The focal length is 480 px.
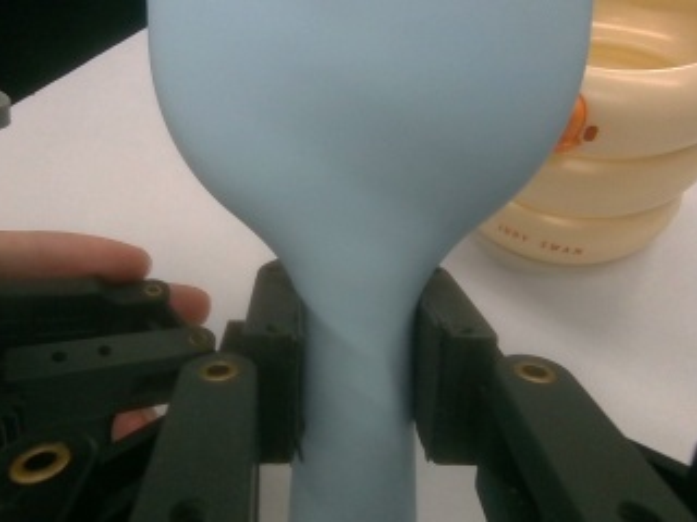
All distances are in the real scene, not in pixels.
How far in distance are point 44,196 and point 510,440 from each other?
1.085 ft

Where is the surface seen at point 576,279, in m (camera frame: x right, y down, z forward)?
(0.108, 0.009, 0.236)

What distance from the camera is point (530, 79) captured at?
0.07m

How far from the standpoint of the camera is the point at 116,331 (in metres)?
0.12

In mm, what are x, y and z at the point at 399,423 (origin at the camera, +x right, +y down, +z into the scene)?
(9, 28, 83)

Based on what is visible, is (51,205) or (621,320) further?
(51,205)

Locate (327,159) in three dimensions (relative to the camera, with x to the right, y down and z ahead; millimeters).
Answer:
(-3, -16, 74)

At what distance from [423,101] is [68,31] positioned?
3.843ft

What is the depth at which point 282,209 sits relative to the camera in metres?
0.08

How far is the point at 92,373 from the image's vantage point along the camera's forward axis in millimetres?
104

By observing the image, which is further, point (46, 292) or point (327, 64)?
point (46, 292)

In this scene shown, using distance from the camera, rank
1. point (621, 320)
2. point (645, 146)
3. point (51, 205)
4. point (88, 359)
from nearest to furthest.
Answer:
point (88, 359)
point (645, 146)
point (621, 320)
point (51, 205)

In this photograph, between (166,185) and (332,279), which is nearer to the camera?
(332,279)

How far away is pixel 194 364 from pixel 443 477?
0.15 m

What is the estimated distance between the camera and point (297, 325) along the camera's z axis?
7.7 cm

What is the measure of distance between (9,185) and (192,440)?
0.34m

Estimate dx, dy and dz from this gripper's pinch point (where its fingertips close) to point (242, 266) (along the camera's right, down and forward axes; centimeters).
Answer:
(-5.6, -0.4, 14.1)

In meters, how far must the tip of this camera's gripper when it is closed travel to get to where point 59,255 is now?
0.09

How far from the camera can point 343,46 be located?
0.219 feet

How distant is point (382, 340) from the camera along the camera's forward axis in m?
0.08

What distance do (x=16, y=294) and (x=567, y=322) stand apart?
0.21 metres

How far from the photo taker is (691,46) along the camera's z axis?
0.695 ft

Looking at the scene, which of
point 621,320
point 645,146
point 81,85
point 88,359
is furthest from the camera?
point 81,85

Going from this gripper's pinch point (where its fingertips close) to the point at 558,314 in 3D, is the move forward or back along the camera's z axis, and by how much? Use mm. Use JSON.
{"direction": "forward", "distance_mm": 112}

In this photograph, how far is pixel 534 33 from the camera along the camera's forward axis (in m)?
0.07

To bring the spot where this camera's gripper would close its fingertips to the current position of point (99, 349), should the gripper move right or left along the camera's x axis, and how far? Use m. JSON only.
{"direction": "left", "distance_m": 0.059}

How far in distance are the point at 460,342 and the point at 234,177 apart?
0.146ft
